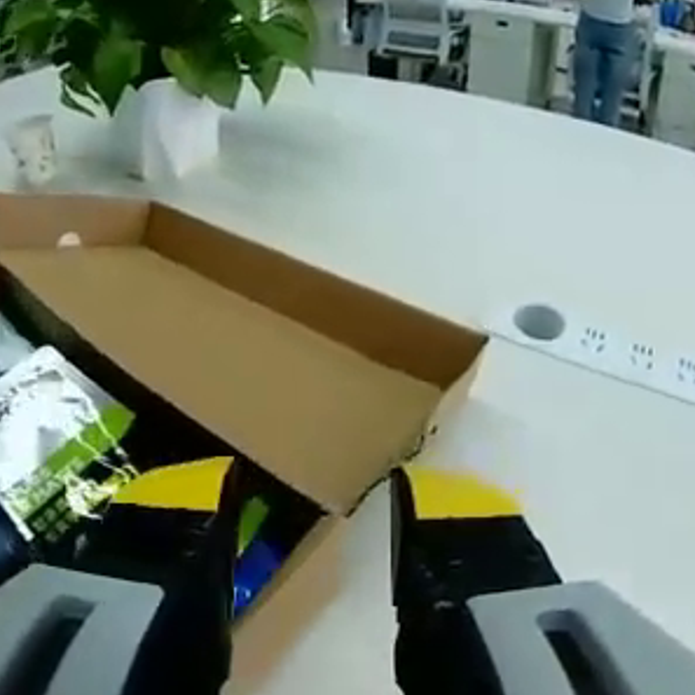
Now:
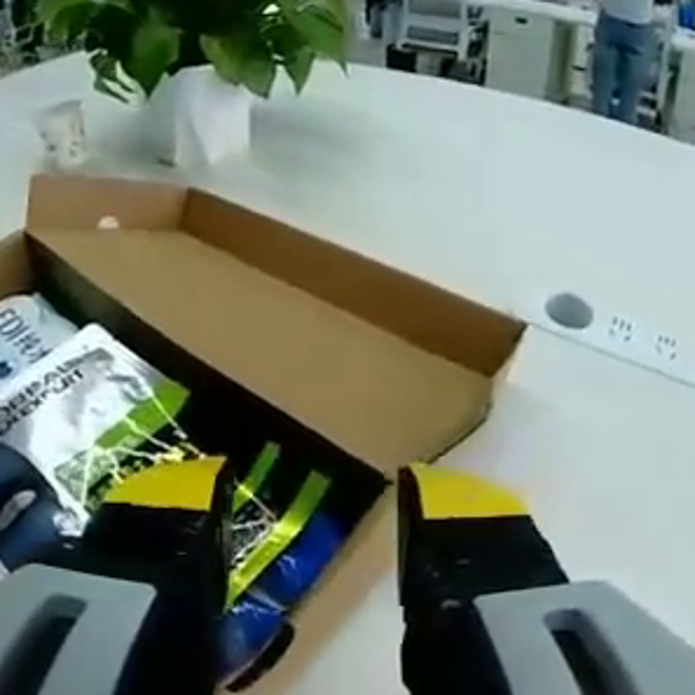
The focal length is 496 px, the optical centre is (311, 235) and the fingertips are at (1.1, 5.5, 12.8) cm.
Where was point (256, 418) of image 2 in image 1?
[196, 441]
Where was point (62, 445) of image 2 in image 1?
[12, 466]
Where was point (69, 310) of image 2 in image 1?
[28, 329]
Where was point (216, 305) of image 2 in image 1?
[168, 324]
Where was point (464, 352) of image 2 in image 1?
[424, 366]
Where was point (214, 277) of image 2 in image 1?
[173, 293]
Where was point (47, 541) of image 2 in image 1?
[0, 560]
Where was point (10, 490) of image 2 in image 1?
out of view
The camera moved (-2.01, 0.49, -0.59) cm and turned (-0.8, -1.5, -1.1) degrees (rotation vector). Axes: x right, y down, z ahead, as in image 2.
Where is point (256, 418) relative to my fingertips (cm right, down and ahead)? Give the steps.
In image 1: (196, 441)
Lens distortion: too large to triangulate
Estimated depth ≈ 19.1 cm
Right of the camera ≈ -2.2 cm
Down from the camera ≈ 7.4 cm
Offset = (right, down, depth) - fingertips = (-2.2, 7.4, 19.1) - (1.1, 5.5, 12.8) = (-3.3, 1.9, 6.3) cm
Between the fingers? no
